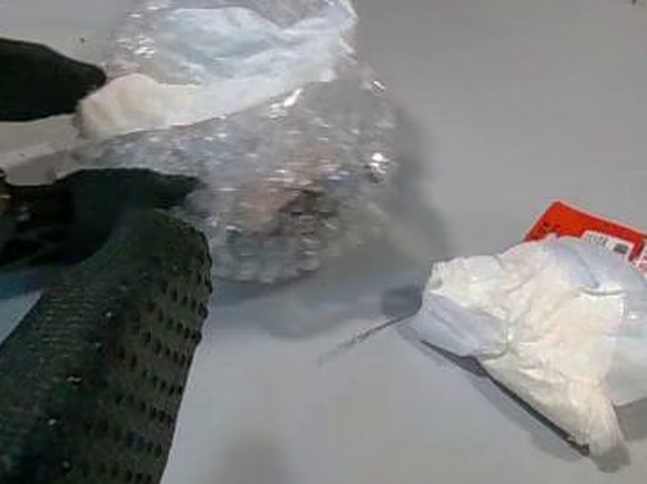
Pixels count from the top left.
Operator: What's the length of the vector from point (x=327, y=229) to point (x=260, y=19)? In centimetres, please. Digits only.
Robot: 6.5
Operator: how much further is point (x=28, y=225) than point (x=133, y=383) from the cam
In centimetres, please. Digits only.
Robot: 11.6
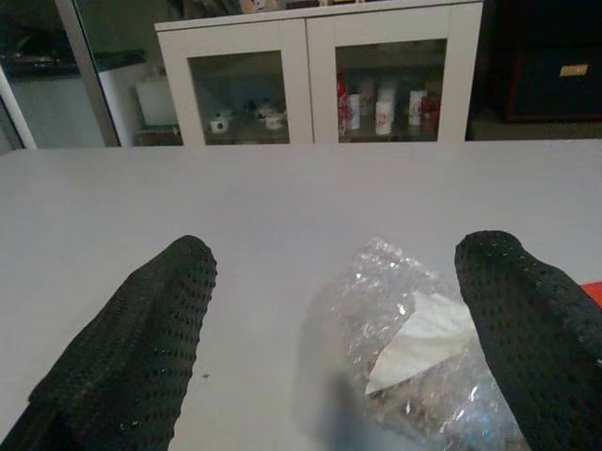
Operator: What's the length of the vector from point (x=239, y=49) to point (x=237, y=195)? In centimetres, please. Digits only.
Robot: 57.2
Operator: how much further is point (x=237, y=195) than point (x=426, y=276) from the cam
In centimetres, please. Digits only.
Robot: 15.3
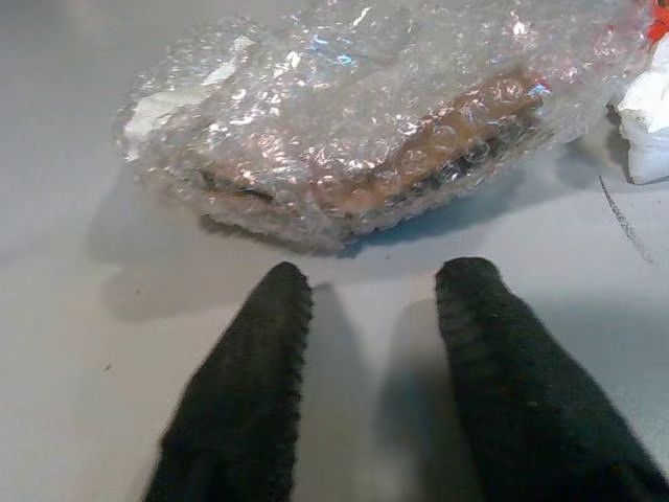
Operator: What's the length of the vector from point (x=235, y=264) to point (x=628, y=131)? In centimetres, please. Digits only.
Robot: 11.8
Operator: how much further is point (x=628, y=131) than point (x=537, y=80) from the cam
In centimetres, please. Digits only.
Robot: 2.9
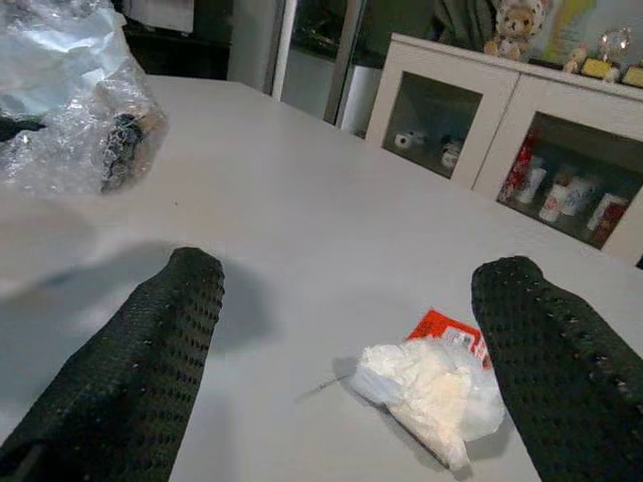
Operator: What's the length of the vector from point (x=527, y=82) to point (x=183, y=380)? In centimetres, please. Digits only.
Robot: 95.2
